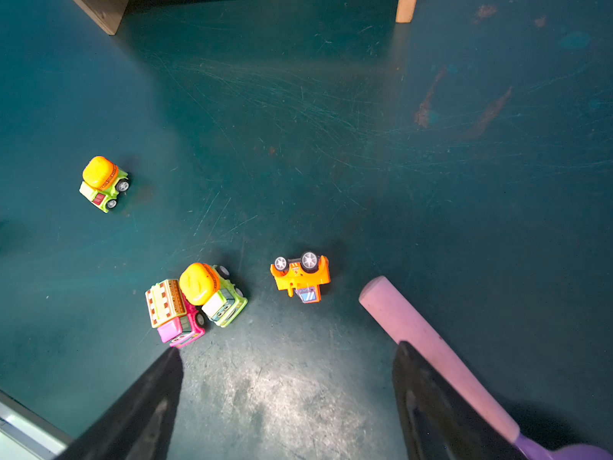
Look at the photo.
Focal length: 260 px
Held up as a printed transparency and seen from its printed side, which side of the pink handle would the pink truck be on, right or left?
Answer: left
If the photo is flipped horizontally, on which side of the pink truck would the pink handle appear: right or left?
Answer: left
